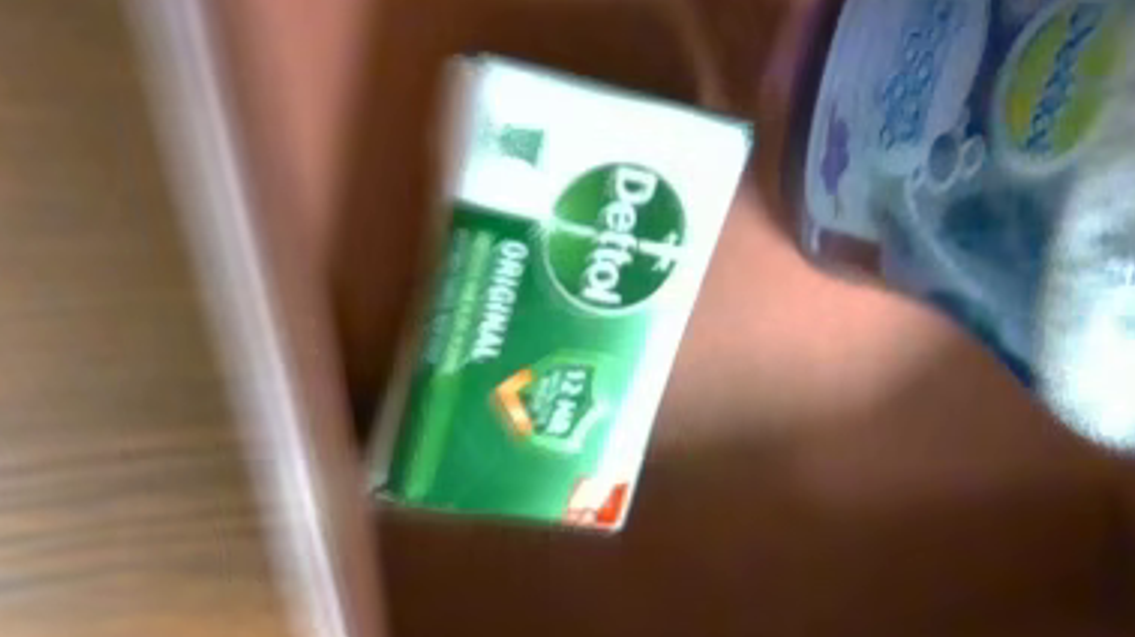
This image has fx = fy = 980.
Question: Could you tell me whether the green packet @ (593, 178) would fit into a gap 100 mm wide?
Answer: Yes.

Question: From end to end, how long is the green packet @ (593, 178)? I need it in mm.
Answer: 85 mm.

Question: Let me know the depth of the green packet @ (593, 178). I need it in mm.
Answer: 174 mm.

